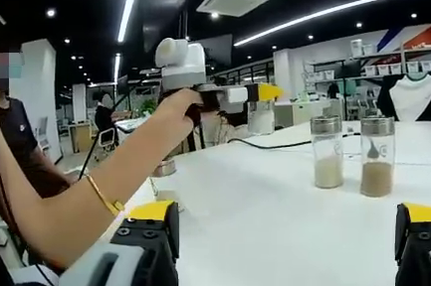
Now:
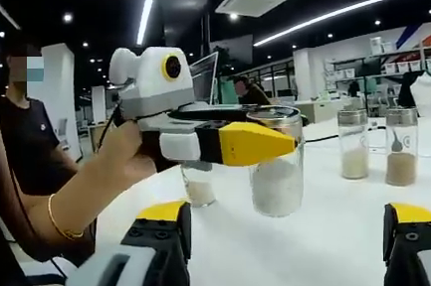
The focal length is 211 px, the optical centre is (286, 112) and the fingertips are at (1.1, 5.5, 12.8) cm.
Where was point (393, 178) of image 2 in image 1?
[368, 188]
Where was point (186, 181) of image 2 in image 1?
[155, 190]
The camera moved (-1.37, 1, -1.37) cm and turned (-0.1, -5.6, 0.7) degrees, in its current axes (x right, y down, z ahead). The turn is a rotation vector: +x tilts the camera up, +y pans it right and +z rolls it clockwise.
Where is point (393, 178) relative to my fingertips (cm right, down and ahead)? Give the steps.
Same point in image 1: (368, 188)
Lens distortion: too large to triangulate
Depth ≈ 29.5 cm
Right of the camera ≈ 17.1 cm
Down from the camera ≈ 10.6 cm
From the fingertips = (right, down, depth) − fingertips = (17.1, 10.6, 29.5) − (1.1, 5.5, 12.8) = (16.0, 5.1, 16.7) cm
Between the fingers? no
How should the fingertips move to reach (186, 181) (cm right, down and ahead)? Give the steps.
Same point in image 1: (155, 190)
Lens distortion: too large to triangulate
Depth ≈ 28.3 cm
Right of the camera ≈ -15.3 cm
Down from the camera ≈ 10.5 cm
From the fingertips = (right, down, depth) − fingertips = (-15.3, 10.5, 28.3) − (1.1, 5.5, 12.8) = (-16.4, 5.0, 15.5) cm
Between the fingers? no
